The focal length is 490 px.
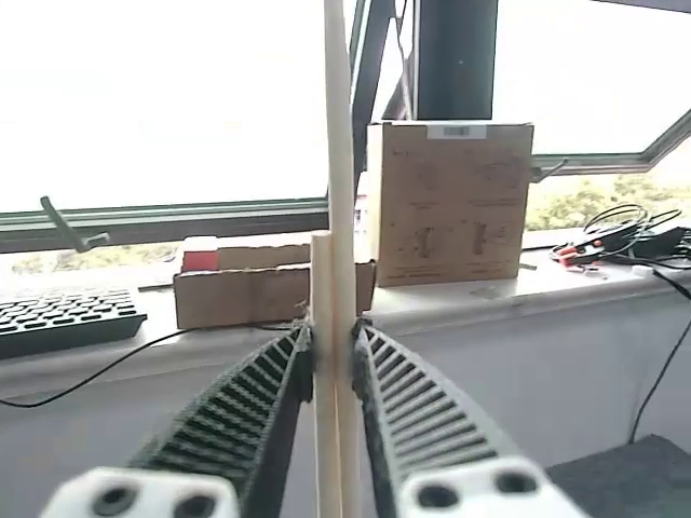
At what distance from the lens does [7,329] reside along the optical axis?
387mm

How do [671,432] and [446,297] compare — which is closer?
[446,297]

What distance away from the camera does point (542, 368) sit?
24.50 inches

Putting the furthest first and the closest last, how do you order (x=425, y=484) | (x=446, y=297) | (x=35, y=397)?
(x=446, y=297), (x=35, y=397), (x=425, y=484)

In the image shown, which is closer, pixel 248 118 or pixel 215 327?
pixel 215 327

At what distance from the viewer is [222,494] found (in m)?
0.07

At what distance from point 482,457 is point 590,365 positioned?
2.148ft

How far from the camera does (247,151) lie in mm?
812

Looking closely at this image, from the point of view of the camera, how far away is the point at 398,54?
0.73m

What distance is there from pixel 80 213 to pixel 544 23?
88.5 centimetres

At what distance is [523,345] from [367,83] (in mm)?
446

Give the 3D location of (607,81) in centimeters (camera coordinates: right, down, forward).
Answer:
(56.6, -38.8, 105.9)

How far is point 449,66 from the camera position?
25.93 inches

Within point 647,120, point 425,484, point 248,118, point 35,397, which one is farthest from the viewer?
point 647,120

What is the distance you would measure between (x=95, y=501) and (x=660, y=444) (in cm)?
86.1

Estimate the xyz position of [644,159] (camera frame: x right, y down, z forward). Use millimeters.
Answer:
(761, -259, 1249)

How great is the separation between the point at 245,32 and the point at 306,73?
107mm

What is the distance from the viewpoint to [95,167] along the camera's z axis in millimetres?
749

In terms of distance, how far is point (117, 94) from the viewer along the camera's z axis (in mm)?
707

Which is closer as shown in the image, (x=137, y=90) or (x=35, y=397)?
(x=35, y=397)

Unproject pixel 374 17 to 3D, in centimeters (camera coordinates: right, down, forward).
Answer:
(4.2, -35.1, 70.8)

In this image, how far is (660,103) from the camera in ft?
3.78

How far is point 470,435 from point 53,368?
0.40 metres
